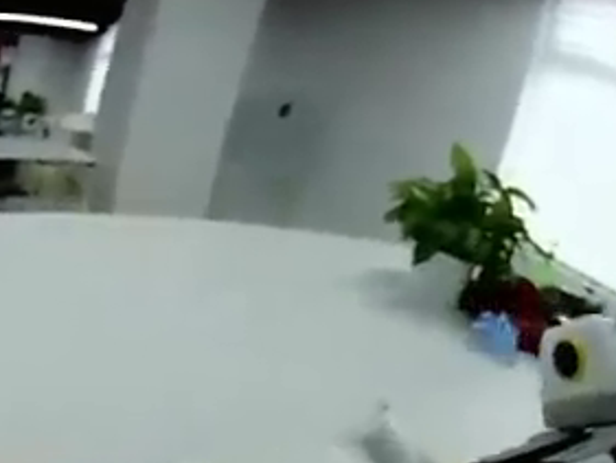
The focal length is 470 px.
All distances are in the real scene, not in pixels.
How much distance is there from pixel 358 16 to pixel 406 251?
210.9cm

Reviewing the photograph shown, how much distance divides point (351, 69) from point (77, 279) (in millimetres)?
2814

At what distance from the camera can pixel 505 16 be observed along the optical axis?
7.898 ft

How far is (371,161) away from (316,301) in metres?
2.221

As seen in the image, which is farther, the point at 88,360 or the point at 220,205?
the point at 220,205

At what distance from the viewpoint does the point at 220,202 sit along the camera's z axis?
3907 millimetres

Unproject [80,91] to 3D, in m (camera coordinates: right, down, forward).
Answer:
(-2.777, -1.970, 5.287)

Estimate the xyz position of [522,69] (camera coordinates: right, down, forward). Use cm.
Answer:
(119.6, -98.9, 233.7)

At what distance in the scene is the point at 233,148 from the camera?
3829 millimetres

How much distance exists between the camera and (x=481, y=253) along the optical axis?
0.967 metres

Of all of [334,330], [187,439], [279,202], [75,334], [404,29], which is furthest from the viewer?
[279,202]

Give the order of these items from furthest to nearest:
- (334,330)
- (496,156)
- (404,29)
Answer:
(404,29), (496,156), (334,330)

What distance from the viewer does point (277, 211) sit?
3.464 metres

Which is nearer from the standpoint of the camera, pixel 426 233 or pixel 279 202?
pixel 426 233

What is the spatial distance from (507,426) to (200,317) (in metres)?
0.468

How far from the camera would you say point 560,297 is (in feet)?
4.643

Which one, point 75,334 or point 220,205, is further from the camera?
point 220,205

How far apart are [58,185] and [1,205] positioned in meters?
0.543

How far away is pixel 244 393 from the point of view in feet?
1.550

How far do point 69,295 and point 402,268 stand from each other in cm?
105.5

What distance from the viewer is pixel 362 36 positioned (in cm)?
306.3

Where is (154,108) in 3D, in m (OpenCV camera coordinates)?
(-0.885, -0.782, 2.650)

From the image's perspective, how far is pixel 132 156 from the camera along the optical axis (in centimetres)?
266.9
